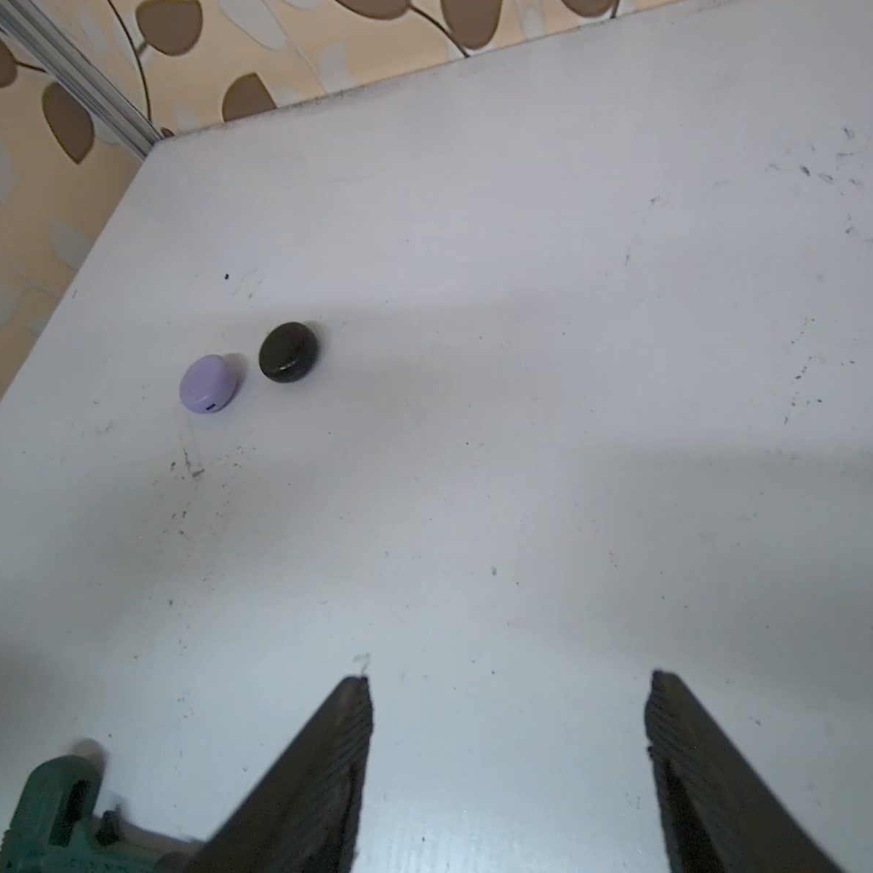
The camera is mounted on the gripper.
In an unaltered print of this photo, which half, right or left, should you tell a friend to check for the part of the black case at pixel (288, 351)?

Left

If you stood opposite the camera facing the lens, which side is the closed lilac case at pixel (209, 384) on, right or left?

Right

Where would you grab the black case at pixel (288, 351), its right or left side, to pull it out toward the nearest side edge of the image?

Left

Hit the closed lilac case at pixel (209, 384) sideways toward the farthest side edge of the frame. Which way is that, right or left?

Right

